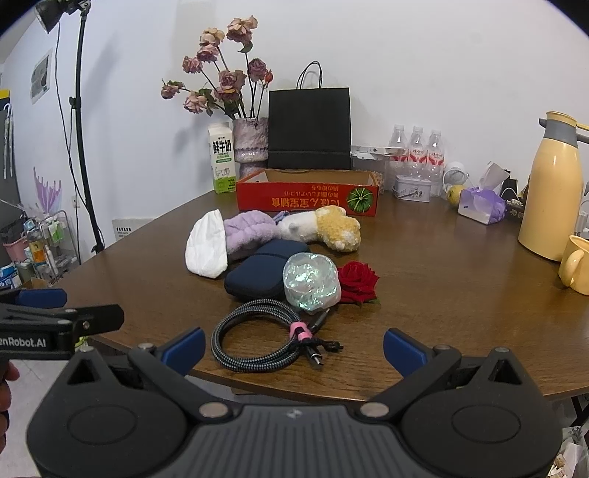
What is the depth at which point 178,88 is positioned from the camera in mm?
694

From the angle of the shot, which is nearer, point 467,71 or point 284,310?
point 284,310

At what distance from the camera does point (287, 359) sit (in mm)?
221

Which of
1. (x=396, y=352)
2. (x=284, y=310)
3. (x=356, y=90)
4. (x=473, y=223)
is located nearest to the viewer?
(x=396, y=352)

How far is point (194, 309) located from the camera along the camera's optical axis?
301mm

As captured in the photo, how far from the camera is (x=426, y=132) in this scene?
0.733 meters

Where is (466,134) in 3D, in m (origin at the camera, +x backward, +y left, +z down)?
(-0.691, -0.556, -0.426)

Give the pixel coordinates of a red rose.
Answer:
(357, 281)

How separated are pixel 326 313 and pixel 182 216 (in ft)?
1.666

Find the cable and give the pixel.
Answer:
(265,336)

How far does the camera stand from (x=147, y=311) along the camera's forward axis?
0.295 metres

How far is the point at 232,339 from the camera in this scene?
0.845 feet

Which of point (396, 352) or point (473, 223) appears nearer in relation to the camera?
point (396, 352)

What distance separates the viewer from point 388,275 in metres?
0.358

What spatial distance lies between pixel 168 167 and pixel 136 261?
78.2 centimetres

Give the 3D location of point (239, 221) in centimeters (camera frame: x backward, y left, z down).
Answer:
(-38.9, 8.0, -6.3)

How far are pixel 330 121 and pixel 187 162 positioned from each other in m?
0.609

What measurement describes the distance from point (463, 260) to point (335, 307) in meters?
0.256

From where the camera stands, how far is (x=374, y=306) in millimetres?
300

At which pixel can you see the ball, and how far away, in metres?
(311, 281), 0.259 metres
